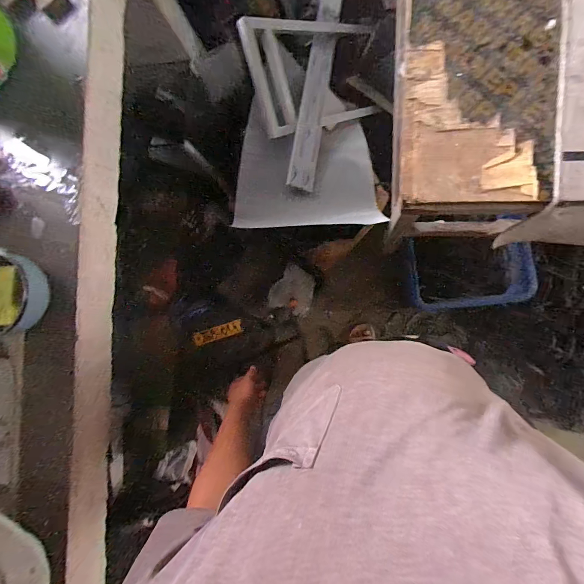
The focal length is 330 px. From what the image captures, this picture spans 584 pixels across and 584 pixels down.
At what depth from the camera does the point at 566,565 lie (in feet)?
0.52

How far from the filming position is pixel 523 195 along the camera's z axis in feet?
1.71

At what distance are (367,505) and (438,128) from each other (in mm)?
553

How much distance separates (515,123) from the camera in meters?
0.52

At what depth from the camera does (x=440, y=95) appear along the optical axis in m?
0.55

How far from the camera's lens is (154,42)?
84.3 cm

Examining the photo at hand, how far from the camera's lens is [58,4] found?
2.185 ft

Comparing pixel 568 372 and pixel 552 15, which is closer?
pixel 552 15

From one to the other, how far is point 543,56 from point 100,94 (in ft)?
2.65

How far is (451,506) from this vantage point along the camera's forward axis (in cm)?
19.5

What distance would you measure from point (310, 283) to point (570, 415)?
1.02 metres

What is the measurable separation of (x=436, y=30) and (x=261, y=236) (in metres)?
0.85

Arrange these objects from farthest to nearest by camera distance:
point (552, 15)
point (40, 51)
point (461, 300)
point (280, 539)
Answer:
1. point (461, 300)
2. point (40, 51)
3. point (552, 15)
4. point (280, 539)

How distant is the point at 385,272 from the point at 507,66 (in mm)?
759

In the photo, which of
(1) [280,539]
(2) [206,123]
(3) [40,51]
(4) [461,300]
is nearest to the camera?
(1) [280,539]

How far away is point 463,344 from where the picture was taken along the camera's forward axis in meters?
1.24

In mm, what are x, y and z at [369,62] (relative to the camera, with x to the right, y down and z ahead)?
(273, -810, 1176)

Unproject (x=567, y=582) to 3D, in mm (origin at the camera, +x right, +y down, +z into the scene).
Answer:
(126, 133, 152)

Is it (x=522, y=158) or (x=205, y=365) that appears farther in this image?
(x=205, y=365)

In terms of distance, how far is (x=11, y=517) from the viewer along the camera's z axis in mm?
574

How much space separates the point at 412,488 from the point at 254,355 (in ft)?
3.94

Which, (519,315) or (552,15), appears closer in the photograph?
(552,15)

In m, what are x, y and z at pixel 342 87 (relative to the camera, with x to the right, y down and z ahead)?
(0.176, -0.709, 1.157)
